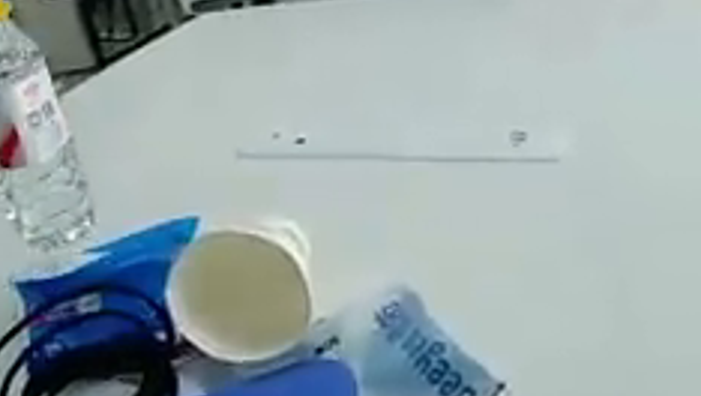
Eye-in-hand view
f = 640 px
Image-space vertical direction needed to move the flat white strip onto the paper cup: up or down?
down
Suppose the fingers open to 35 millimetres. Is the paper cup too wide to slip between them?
yes
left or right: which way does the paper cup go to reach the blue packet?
left
